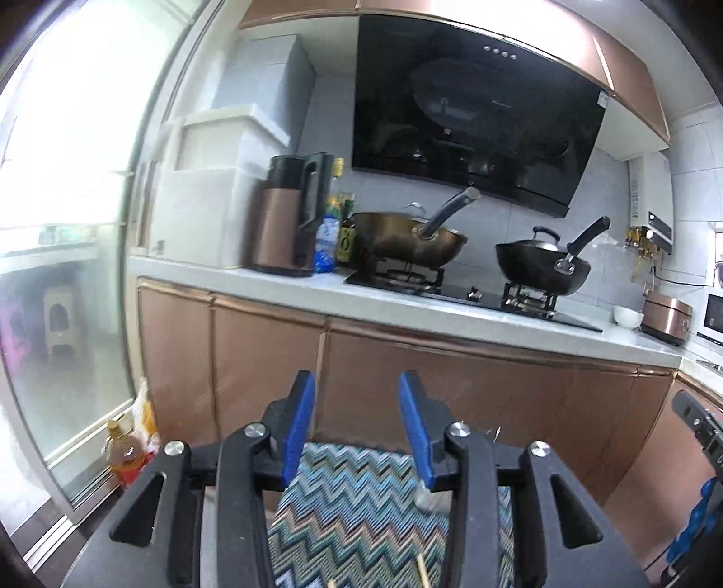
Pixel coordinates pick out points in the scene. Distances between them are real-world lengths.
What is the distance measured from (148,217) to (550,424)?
1.262m

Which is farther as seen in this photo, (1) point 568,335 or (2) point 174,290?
(2) point 174,290

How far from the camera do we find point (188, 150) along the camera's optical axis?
1.623ft

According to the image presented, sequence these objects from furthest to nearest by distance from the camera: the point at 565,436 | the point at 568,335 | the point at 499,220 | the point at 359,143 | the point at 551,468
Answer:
the point at 499,220 > the point at 359,143 > the point at 565,436 > the point at 568,335 > the point at 551,468

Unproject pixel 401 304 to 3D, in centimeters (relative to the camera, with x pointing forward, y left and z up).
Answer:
(48.6, -7.5, 0.1)

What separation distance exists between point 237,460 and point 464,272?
1.078m

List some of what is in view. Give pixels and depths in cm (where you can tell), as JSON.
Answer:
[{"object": "loose chopstick", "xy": [422, 575]}, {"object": "cloth", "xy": [356, 501], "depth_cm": 40.6}, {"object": "oil bottle", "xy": [124, 457]}]

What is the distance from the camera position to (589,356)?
0.460m

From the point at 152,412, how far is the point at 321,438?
0.557 m

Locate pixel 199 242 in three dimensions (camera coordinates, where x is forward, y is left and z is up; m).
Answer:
(0.514, 0.338, 0.132)

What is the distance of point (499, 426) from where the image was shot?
522 millimetres

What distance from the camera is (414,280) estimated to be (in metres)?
0.761

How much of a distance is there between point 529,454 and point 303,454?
0.538 meters

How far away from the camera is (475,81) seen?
0.569 meters

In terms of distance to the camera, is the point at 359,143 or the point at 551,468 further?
the point at 359,143

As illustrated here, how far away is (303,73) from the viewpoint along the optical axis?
2.571 feet

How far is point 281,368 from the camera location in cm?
54.7

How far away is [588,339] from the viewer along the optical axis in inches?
17.76
